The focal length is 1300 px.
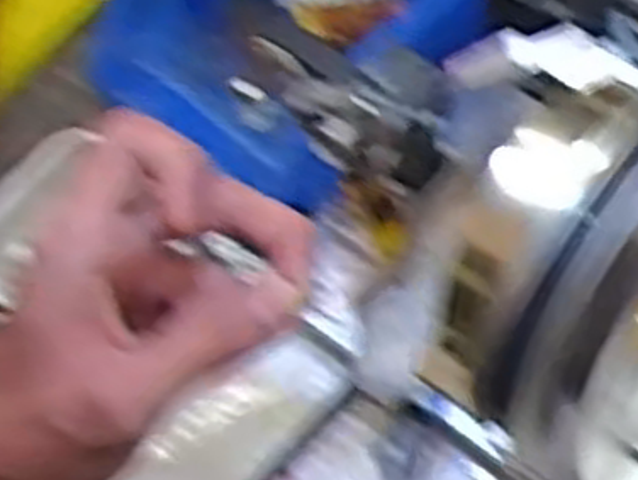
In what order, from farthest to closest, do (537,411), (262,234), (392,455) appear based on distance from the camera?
(392,455), (262,234), (537,411)

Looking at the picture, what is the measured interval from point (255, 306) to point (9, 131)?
256 mm

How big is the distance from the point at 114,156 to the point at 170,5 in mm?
217

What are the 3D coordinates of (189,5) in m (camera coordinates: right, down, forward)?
(-0.058, -0.106, 0.593)

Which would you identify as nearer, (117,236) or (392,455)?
(117,236)

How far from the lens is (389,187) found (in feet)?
1.626

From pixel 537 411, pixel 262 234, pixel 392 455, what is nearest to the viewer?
pixel 537 411

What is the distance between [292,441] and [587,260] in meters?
0.226

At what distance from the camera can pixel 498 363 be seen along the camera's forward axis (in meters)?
0.356

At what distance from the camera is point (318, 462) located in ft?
1.713

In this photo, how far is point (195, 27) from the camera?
23.60 inches

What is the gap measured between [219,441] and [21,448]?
16.7cm

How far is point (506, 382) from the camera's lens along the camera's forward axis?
35.9cm

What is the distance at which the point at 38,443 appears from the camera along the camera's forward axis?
38.2 cm

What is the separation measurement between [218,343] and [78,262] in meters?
0.047

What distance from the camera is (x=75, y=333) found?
1.266 feet

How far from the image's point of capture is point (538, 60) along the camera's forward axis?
0.390m

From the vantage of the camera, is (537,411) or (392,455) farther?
(392,455)

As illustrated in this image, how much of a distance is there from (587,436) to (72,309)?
203 millimetres

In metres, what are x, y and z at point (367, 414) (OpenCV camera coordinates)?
(0.020, 0.070, 0.526)

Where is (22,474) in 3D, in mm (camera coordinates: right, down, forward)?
(-84, 67, 390)

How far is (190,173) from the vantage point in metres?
0.402
